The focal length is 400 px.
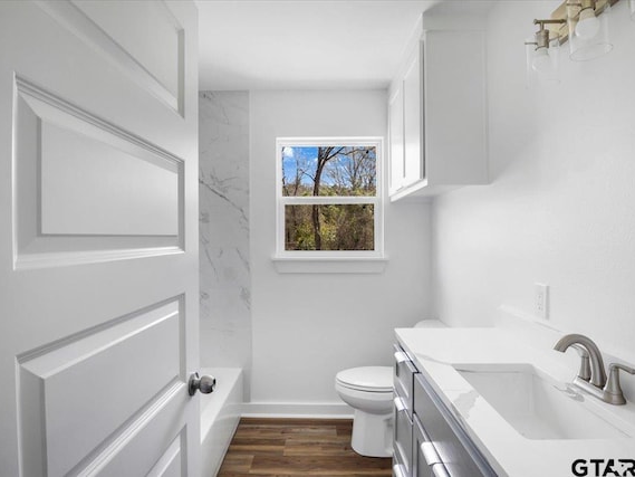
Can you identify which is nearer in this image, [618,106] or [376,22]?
[618,106]

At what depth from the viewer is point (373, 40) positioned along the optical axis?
2144 mm

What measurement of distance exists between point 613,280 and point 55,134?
1.38 meters

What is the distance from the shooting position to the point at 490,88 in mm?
1880

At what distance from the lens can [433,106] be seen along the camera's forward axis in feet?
6.20

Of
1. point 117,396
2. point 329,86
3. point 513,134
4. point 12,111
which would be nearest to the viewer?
point 12,111

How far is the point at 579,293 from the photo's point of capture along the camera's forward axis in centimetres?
129

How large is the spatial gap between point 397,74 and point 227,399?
2.27 metres

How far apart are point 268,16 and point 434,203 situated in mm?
1589

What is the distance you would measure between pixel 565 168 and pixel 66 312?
4.85 ft

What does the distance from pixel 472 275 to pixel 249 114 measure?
6.04 ft

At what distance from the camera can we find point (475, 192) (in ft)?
6.74

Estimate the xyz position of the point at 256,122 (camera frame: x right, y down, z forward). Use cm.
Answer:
(-44, -83, 283)

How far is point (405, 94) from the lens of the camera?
88.5 inches

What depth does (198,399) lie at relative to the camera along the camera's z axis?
1138 mm

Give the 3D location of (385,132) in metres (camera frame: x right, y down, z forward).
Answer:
(0.49, -0.76, 2.84)

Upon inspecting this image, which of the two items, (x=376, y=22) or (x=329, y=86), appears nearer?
(x=376, y=22)

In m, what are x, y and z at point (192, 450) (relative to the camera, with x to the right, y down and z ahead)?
(-0.34, 0.58, 1.08)

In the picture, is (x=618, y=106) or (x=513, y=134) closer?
(x=618, y=106)

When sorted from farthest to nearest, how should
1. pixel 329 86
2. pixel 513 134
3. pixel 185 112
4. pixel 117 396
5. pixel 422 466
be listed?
pixel 329 86 → pixel 513 134 → pixel 422 466 → pixel 185 112 → pixel 117 396

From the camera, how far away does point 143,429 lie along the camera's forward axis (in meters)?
0.79

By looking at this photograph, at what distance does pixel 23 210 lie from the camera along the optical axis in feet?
1.63

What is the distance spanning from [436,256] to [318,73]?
144 centimetres
